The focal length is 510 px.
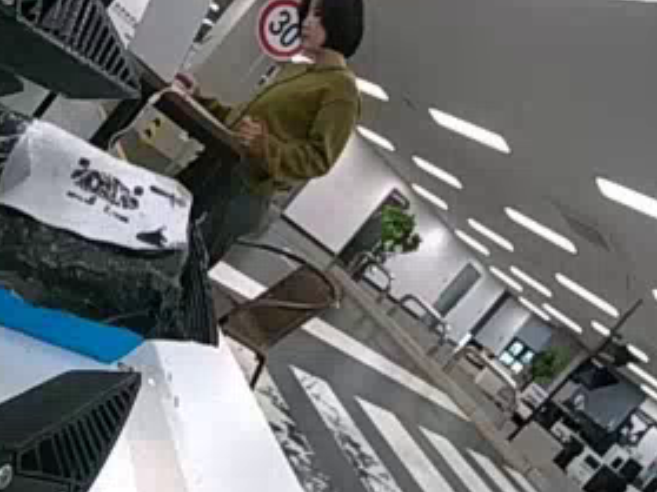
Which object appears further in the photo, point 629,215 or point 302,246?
point 302,246

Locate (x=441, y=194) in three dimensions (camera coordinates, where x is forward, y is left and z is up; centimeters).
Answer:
(720.8, -159.0, 73.6)

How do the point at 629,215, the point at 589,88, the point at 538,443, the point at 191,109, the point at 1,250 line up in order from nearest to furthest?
the point at 1,250
the point at 191,109
the point at 589,88
the point at 629,215
the point at 538,443

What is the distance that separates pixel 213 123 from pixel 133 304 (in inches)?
49.52

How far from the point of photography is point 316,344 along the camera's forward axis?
4370 millimetres

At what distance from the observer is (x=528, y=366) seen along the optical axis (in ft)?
23.35

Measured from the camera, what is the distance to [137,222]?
18.1 centimetres

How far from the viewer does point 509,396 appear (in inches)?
269.85

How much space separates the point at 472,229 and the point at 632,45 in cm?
460.4

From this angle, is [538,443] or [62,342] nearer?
[62,342]

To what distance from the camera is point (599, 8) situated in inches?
105.36

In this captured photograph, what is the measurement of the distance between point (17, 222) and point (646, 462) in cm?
908.8

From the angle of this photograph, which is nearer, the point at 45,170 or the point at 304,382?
the point at 45,170

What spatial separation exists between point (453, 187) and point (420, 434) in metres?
3.98

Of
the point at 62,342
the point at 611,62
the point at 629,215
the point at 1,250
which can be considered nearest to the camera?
the point at 1,250

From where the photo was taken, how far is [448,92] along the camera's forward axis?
5.06m

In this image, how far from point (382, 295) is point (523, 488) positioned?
9.336 ft

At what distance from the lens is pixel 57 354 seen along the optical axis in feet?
1.39

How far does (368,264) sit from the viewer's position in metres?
7.12

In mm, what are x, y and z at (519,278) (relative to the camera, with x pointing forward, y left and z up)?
(7342, -2724, -467)

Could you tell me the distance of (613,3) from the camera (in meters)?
2.58

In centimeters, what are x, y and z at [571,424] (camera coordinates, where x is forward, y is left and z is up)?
(723.8, -339.9, -250.8)

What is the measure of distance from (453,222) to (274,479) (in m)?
7.05
